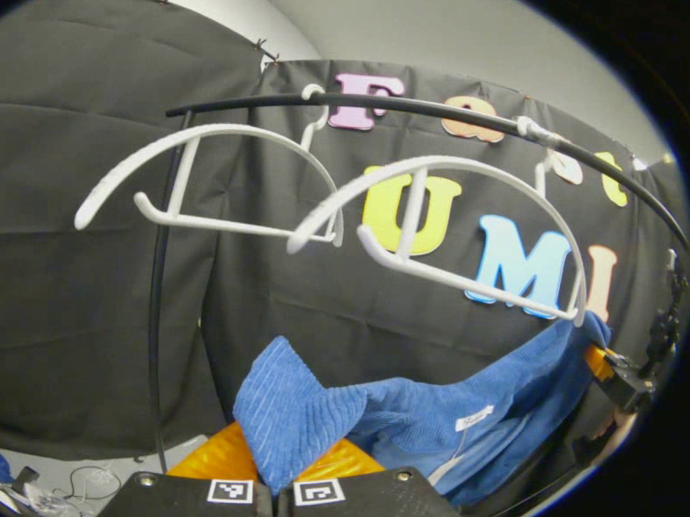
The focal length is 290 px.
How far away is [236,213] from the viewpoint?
3.280 ft

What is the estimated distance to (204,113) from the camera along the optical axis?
0.826 meters

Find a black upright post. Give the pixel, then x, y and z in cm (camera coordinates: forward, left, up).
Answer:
(155,325), at (39.8, 32.9, -13.7)

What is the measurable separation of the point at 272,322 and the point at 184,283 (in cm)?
35.6

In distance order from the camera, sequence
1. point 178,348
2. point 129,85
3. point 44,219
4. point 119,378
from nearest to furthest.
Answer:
point 44,219
point 129,85
point 119,378
point 178,348

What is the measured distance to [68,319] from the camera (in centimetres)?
48.1

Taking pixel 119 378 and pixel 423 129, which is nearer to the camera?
pixel 119 378

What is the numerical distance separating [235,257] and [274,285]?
196mm

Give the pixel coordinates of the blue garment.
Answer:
(413,408)

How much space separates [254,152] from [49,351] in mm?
1083

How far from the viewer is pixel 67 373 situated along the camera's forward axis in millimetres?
468

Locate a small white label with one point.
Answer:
(473, 418)

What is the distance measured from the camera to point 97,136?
1.589ft

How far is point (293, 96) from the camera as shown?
0.901 feet

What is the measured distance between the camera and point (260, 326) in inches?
35.79

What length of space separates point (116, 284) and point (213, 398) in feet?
2.324

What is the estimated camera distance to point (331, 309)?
2.867ft

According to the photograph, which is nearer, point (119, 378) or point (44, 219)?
point (44, 219)

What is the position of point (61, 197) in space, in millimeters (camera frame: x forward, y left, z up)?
(423, 709, 200)

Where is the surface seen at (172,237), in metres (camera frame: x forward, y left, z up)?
(0.791, 0.559, 0.084)
